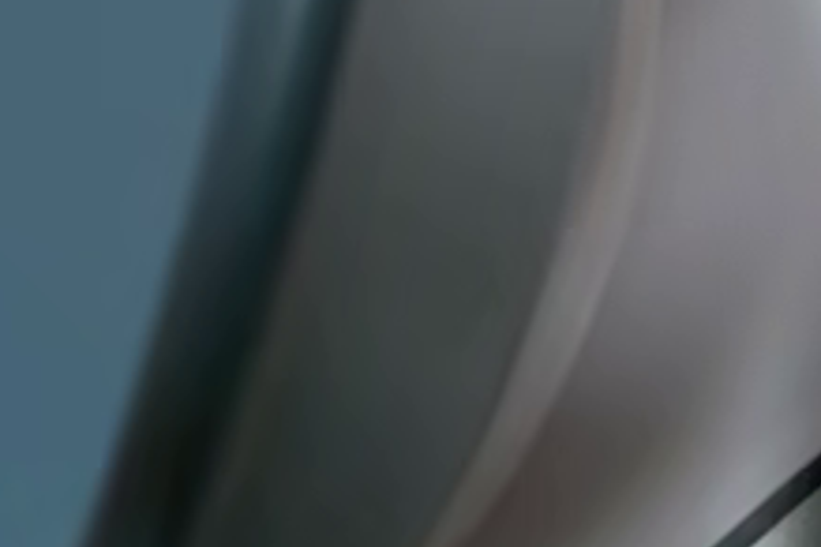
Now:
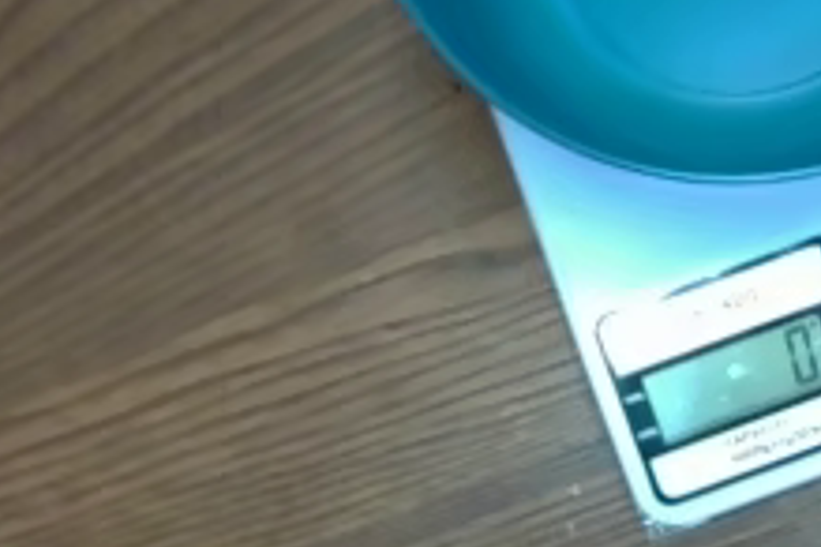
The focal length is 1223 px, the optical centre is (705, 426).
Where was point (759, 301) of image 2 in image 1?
out of view
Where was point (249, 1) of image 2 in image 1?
out of view
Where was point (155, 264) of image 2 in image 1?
out of view
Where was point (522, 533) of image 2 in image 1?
out of view
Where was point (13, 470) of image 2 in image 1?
out of view
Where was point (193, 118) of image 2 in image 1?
out of view
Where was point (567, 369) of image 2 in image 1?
out of view
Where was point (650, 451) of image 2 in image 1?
out of view
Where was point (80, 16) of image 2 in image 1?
out of view
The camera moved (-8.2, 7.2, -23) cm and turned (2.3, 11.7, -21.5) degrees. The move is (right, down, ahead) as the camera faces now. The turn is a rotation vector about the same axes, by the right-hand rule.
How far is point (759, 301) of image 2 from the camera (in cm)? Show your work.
Same point in image 1: out of view, so can't triangulate
Estimated depth ≈ 33.6 cm
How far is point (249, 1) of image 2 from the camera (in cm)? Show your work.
Same point in image 1: out of view, so can't triangulate
Estimated depth ≈ 36.3 cm
